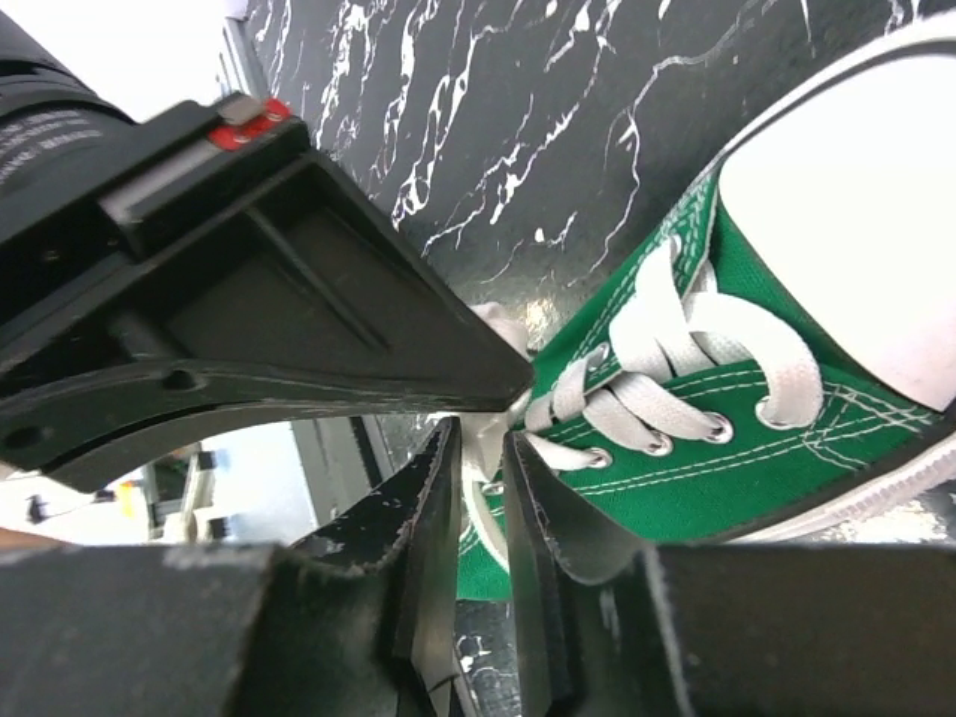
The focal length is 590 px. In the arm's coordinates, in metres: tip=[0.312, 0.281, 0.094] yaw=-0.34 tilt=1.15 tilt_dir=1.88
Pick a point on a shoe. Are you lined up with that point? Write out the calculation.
Shoe: at (747, 450)
Spot straight below the gripper: (547, 430)
Offset right in the image ~ 0.045 m
Offset up in the image ~ -0.001 m
Image right, in the arm's axes = (cos(yaw), sin(yaw)) = (cos(-0.34), sin(-0.34)) = (0.943, -0.333)
Image up, in the arm's axes = (-sin(yaw), cos(yaw)) = (0.333, 0.943)
Move = offset right * image right + offset up * image up = 0.045 * (0.943, -0.333) + (-0.001) * (0.333, 0.943) = (0.042, -0.016) m
New position = tip + move = (0.312, 0.281) + (0.042, -0.016) = (0.354, 0.265) m
Length of the move = sqrt(0.042**2 + (-0.016)**2) = 0.045 m
Lined up (within 0.02 m)? 0.045 >= 0.02, so no
